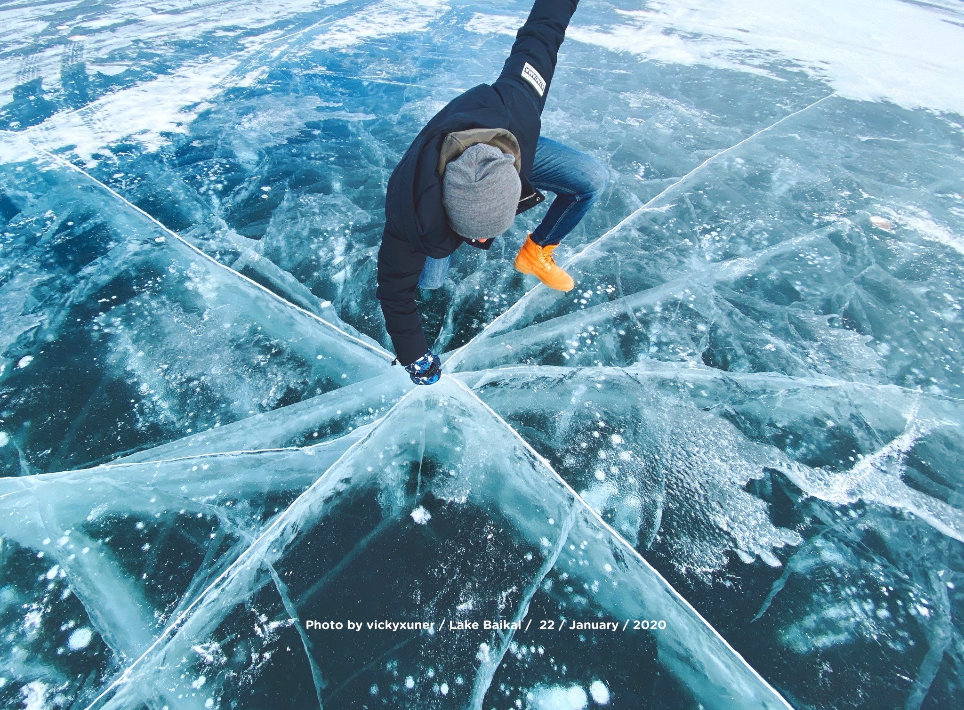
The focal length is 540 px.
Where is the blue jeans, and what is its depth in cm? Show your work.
Location: (563, 208)
Endpoints: (420, 287), (599, 162)
Size in pixels = √((599 - 420)² + (287 - 162)²) = 218 px
Physical size ≈ 75.6 cm
Distance from the camera = focal length × physical size / size in pixels = 540 × 75.6 / 218 = 187.3 cm
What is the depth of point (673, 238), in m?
2.321
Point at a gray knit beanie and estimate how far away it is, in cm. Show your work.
Location: (481, 192)
Endpoints: (476, 238), (486, 144)
Size in pixels = √((486 - 476)² + (238 - 144)²) = 95 px
Physical size ≈ 21.1 cm
Distance from the camera = focal length × physical size / size in pixels = 540 × 21.1 / 95 = 119.9 cm
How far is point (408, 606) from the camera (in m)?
1.294
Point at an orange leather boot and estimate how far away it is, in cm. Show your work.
Location: (542, 265)
Endpoints: (521, 248), (571, 289)
Size in pixels = √((571 - 521)² + (289 - 248)²) = 65 px
Physical size ≈ 24.2 cm
Distance from the camera = focal length × physical size / size in pixels = 540 × 24.2 / 65 = 201.0 cm
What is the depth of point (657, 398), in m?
1.718
